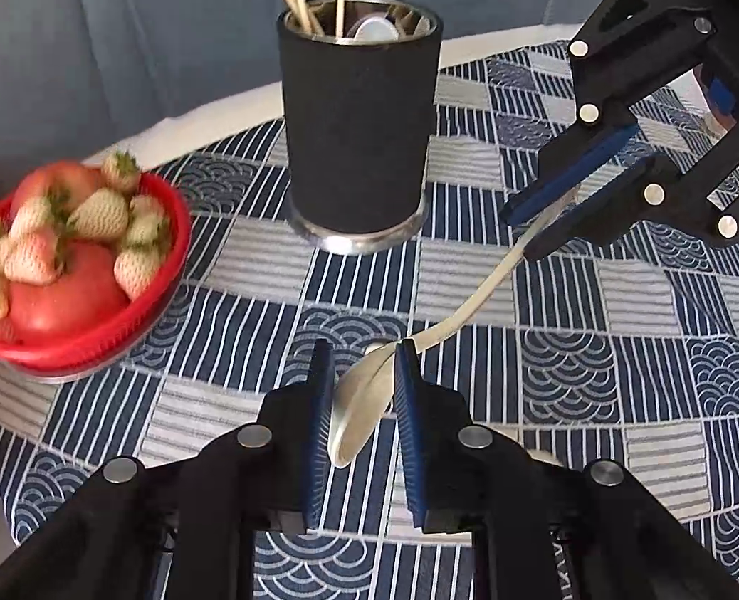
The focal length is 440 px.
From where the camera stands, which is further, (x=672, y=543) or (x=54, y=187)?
(x=54, y=187)

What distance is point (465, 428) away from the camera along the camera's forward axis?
0.278 ft

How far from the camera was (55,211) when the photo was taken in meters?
0.20

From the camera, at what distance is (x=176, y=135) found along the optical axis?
41.2 cm

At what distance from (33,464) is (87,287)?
135 mm

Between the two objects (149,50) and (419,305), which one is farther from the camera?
(149,50)

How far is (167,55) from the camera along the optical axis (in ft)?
1.20

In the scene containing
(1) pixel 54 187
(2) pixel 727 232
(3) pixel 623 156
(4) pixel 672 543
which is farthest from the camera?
(3) pixel 623 156

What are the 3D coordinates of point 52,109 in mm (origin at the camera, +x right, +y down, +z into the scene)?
(-322, -180, 325)

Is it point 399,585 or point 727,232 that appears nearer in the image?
point 727,232

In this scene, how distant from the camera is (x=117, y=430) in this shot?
0.762 ft

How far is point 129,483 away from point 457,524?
0.193 feet

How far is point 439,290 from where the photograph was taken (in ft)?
1.01

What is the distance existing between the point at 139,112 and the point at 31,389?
310 millimetres

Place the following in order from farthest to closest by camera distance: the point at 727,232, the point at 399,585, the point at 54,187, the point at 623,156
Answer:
the point at 623,156 > the point at 54,187 > the point at 399,585 > the point at 727,232

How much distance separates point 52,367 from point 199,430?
0.10m

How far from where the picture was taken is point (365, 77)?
220 millimetres

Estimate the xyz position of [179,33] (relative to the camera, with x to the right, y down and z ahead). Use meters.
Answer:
(-0.195, -0.265, 0.354)

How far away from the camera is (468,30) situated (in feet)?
1.90

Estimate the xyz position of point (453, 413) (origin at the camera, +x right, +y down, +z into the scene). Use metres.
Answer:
(0.018, 0.025, 0.092)

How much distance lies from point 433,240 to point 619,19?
0.23 metres

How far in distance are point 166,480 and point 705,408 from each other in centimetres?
34.3

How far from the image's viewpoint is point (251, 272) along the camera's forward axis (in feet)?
1.02
